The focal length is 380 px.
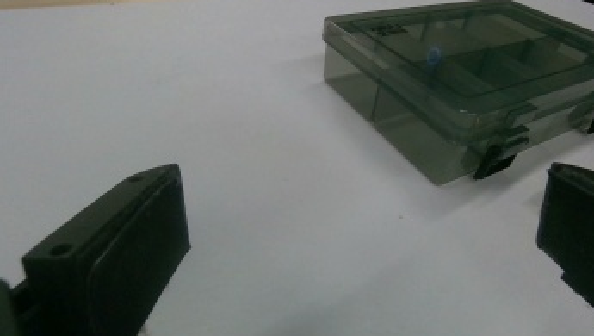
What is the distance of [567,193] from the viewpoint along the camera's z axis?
0.257ft

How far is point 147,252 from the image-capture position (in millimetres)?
76

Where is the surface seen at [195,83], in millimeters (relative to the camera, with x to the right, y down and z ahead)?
(-70, -59, 264)

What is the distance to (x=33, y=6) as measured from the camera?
1.266ft

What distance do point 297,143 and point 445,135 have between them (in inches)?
3.33

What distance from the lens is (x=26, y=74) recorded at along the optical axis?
0.838 feet

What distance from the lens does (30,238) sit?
0.547ft

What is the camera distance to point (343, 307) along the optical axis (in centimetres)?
15.0

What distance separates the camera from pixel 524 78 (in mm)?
229

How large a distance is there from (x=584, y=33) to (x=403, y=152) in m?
0.186

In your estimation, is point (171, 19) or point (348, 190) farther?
point (171, 19)

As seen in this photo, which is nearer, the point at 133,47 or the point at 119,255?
the point at 119,255

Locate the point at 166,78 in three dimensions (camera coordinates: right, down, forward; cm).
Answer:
(-9.1, -6.3, 26.6)

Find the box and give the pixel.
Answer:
(484, 83)

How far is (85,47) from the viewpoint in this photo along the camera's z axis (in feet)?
0.944

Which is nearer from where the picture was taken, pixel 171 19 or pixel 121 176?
pixel 121 176

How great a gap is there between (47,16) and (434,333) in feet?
1.207

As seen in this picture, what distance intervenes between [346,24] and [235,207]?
5.84 inches
